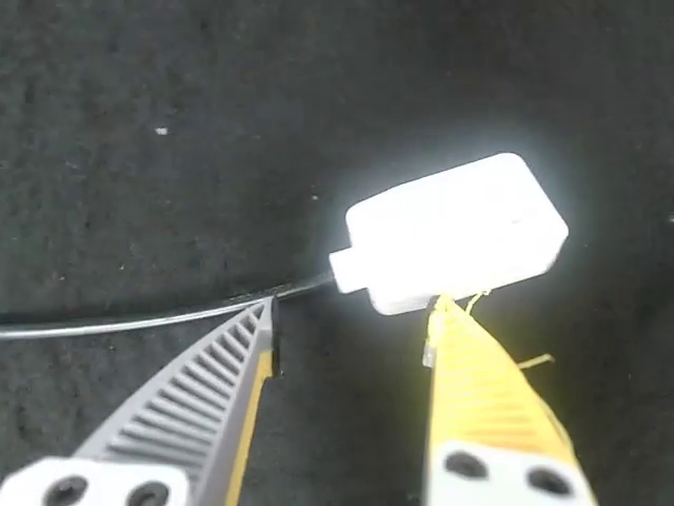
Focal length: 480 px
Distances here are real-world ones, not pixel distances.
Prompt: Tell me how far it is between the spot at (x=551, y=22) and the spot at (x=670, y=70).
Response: 1.7in

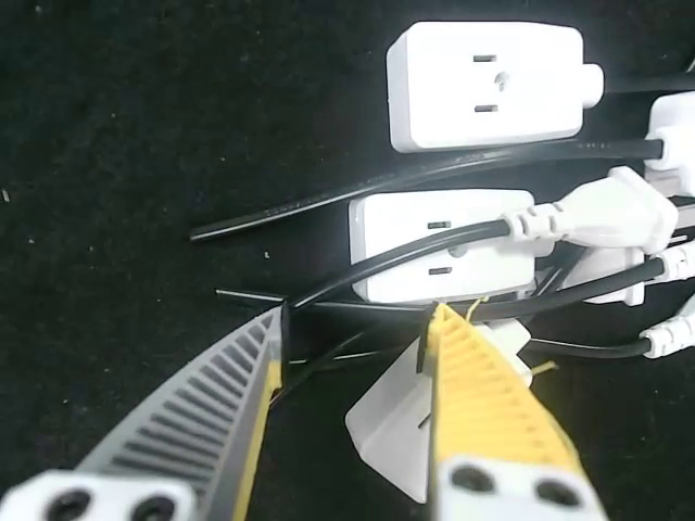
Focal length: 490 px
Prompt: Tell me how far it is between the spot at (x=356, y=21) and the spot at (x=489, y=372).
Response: 3.9in

